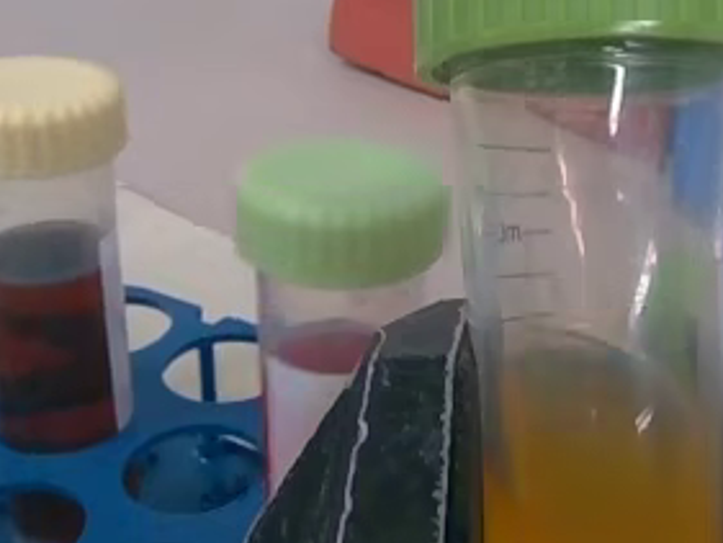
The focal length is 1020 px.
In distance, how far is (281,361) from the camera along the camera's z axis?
0.17 m

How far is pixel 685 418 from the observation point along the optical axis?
79 mm

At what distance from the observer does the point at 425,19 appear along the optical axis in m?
0.08

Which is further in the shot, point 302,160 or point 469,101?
point 302,160

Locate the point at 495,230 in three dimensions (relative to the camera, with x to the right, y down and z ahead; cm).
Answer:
(1.1, -0.3, 8.3)

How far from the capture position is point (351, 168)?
163 millimetres

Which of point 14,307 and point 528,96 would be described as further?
point 14,307

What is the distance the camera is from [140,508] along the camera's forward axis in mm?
202

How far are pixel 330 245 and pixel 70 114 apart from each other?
0.06m

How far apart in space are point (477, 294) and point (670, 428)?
19 mm

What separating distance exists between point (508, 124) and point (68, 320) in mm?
143

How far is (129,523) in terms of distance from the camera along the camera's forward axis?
19.8 centimetres

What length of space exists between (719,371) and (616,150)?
0.02 meters

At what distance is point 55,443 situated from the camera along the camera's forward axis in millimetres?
215

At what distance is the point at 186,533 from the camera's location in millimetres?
195

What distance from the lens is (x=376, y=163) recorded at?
0.544 feet

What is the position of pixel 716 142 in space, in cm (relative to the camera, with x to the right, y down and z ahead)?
(2.9, -1.0, 7.9)

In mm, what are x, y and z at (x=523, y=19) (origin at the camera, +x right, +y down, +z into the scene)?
(12, -19, 76)

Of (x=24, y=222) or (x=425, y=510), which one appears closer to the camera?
(x=425, y=510)
